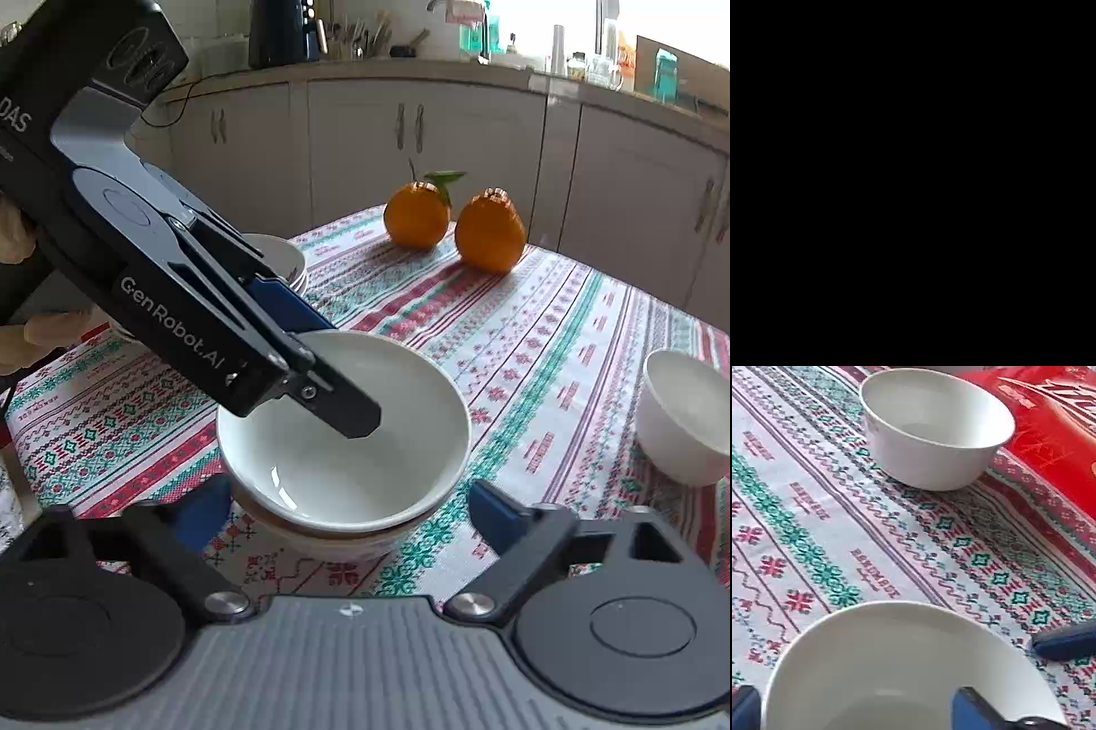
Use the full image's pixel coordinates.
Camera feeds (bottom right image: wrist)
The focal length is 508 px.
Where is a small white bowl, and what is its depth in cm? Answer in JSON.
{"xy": [936, 427], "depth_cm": 38.2}
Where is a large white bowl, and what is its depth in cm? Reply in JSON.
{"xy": [898, 705], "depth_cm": 18.4}
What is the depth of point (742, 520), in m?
0.307
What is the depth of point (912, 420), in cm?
37.8
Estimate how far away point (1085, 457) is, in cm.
44.9
